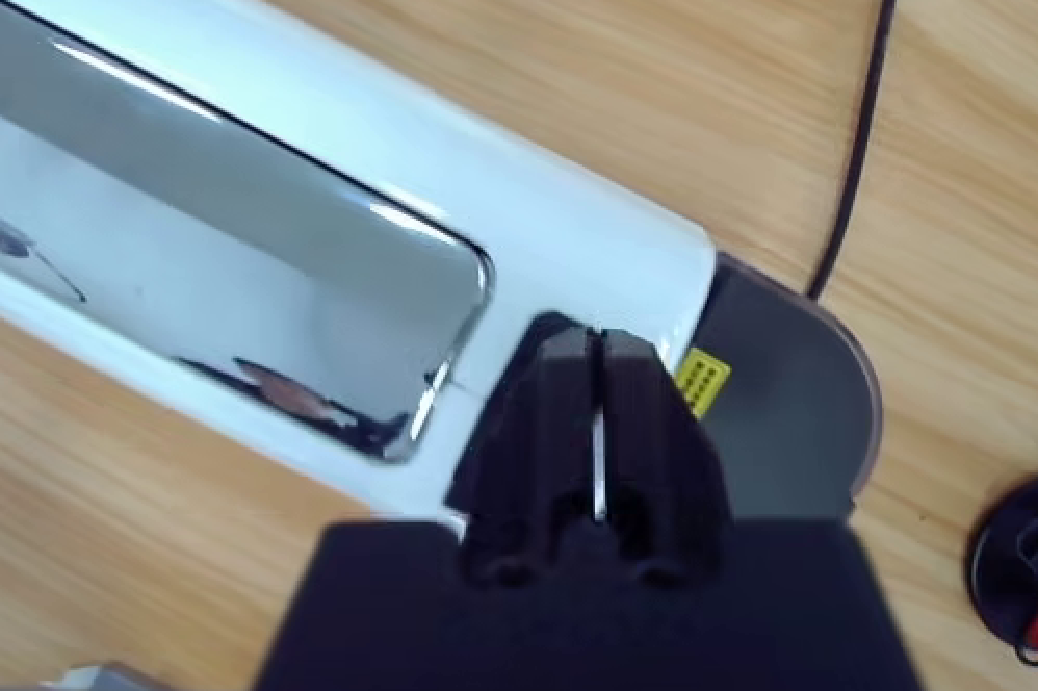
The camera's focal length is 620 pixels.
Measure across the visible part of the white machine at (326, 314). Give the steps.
Real size ≈ 8.7 cm
Opposite edges: (258, 450), (437, 95)
Size in the image = sqrt((437 - 258)^2 + (450 - 95)^2) = 398 px
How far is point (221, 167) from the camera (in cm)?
12.0
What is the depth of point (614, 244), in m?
0.128
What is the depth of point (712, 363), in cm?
17.2
